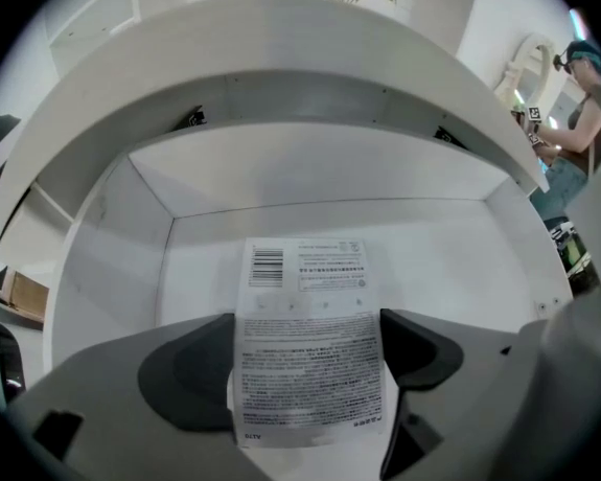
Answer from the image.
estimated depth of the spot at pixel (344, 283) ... 0.098 metres
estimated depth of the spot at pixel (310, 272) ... 0.101 metres
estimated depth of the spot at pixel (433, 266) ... 0.121 metres
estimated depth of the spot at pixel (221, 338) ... 0.073 metres
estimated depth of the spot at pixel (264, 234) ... 0.128 metres
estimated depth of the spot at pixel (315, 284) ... 0.098 metres
